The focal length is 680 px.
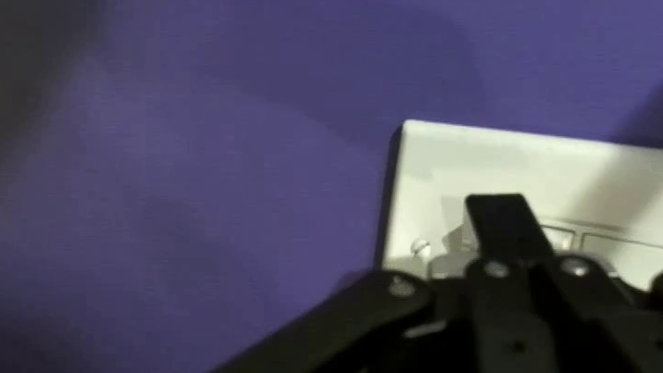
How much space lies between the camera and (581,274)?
124 millimetres

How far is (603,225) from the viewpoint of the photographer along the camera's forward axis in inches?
7.11

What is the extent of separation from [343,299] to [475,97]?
107 mm

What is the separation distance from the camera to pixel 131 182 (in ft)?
0.951

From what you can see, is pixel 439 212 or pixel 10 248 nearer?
pixel 439 212

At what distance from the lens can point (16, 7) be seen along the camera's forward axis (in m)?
0.335

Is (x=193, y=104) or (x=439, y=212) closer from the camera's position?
(x=439, y=212)

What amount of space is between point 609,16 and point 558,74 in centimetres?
2.1

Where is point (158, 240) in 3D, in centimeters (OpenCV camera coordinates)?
(-7.0, 2.2, 28.1)

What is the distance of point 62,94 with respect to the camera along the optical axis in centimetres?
31.6

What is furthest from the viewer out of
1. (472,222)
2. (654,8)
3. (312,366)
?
(654,8)

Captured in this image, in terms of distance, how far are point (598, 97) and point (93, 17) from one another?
220 millimetres

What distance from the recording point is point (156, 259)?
28.3 centimetres

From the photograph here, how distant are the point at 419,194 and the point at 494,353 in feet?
0.390

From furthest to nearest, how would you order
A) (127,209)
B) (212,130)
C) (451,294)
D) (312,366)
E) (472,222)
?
(127,209) > (212,130) > (472,222) > (451,294) > (312,366)

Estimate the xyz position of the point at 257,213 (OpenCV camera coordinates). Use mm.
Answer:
(-27, 10, 253)

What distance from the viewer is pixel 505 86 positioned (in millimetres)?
200

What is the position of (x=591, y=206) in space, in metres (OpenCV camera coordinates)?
(0.071, 0.006, 0.182)

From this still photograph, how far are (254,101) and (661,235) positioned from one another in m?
0.147

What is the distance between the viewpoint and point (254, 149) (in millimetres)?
254

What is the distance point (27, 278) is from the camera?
0.330m

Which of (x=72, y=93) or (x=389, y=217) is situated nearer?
(x=389, y=217)

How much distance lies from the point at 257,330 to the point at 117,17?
0.147 metres
